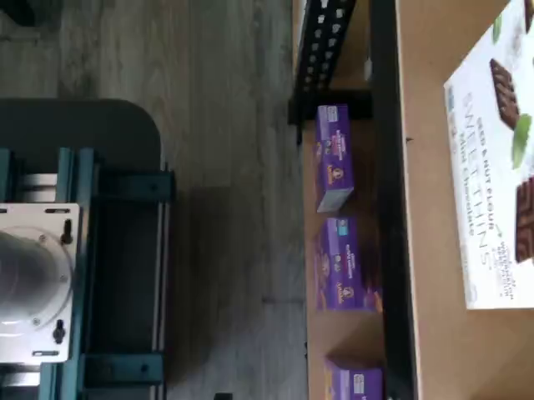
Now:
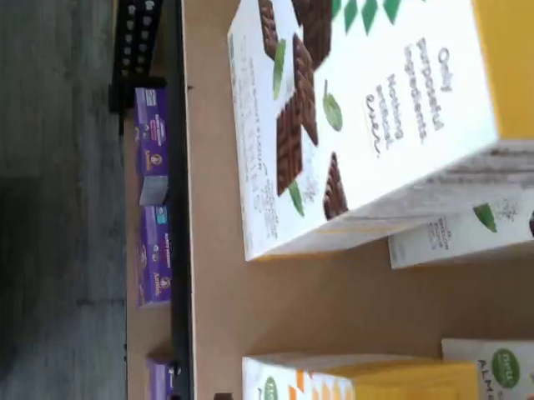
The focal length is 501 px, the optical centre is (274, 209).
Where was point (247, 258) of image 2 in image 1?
[469, 307]
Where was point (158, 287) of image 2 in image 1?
[340, 296]
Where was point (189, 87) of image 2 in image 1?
[408, 140]
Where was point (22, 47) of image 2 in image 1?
[213, 69]
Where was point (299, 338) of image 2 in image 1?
[523, 389]
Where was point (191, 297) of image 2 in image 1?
[413, 340]
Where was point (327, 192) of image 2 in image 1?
out of view
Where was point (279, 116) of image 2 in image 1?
[521, 186]
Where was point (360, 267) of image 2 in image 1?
out of view
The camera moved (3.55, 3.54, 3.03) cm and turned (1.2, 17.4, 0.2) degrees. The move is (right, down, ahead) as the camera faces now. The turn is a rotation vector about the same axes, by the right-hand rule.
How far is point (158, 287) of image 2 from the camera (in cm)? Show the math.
In image 1: (340, 296)
Lens distortion: small
Without the rotation = (340, 296) rotated by (-1.2, -17.4, -0.2) degrees = (187, 308)
Parallax in x = 187 - 158 = 29 px
Pixels from centre = 187 - 274 = -87 px
Depth = (focal length · move right - pixels from centre · move ahead) / parallax = (501 · 3.55 - (-87) · 3.03) / 29 = (1778.55 - (-263.61)) / 29 = 2042.16 / 29 = 70.4 cm
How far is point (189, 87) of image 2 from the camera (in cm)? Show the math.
In image 1: (408, 140)
Lens distortion: small
Without the rotation = (408, 140) rotated by (-1.2, -17.4, -0.2) degrees = (252, 153)
Parallax in y = 153 - 87 = 66 px
Pixels from centre = 153 - 209 = -56 px
Depth = (focal length · move down - pixels from centre · move ahead) / parallax = (501 · 3.54 - (-56) · 3.03) / 66 = (1773.54 - (-169.68)) / 66 = 1943.22 / 66 = 29.4 cm
